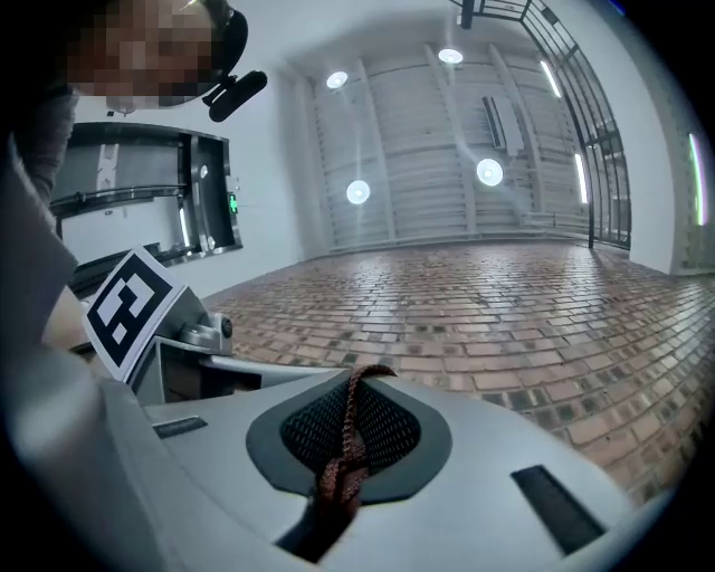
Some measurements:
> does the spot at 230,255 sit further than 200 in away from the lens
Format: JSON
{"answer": false}
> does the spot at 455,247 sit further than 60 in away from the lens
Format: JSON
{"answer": true}
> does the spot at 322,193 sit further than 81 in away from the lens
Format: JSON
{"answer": true}
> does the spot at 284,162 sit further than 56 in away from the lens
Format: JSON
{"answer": true}
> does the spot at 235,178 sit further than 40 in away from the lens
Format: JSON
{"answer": true}
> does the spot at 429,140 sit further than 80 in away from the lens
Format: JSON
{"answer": true}
